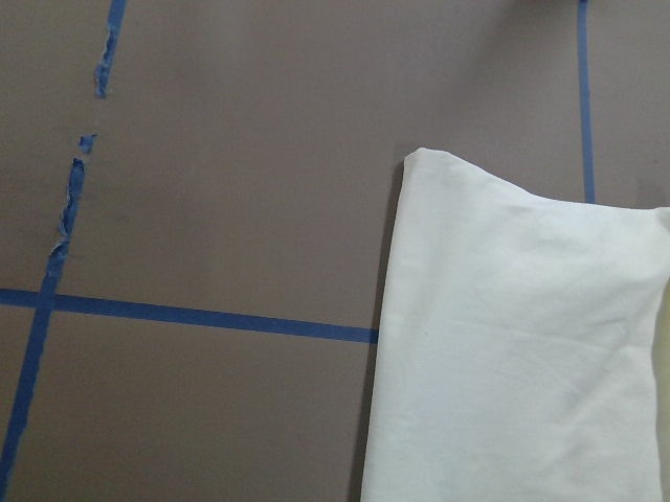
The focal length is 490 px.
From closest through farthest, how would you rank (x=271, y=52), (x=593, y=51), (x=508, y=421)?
(x=508, y=421)
(x=271, y=52)
(x=593, y=51)

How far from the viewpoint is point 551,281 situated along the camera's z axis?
0.381 metres

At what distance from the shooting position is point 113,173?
1.077 ft

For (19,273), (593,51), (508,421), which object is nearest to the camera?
(19,273)

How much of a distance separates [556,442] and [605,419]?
4.7 centimetres

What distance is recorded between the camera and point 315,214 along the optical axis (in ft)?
1.164

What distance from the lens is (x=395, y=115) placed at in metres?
0.389

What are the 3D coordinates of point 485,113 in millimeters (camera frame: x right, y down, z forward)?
(126, -118, 410)

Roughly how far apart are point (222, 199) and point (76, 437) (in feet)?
0.570

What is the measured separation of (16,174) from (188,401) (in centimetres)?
18.4

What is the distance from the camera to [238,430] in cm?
30.9

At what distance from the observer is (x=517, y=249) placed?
380 millimetres

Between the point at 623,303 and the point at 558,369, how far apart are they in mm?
84

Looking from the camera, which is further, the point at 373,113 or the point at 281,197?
the point at 373,113

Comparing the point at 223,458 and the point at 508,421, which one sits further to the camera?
the point at 508,421

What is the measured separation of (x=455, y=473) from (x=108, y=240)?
0.279 metres

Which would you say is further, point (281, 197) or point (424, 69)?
point (424, 69)

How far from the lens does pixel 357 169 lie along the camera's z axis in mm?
371

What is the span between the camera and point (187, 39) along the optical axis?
14.28 inches

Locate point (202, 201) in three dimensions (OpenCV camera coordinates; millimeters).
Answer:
(-92, -37, 338)

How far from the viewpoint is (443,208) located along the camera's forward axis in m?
0.375

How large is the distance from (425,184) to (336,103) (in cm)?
9.4

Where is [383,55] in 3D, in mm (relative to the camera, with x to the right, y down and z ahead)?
(39, -163, 399)
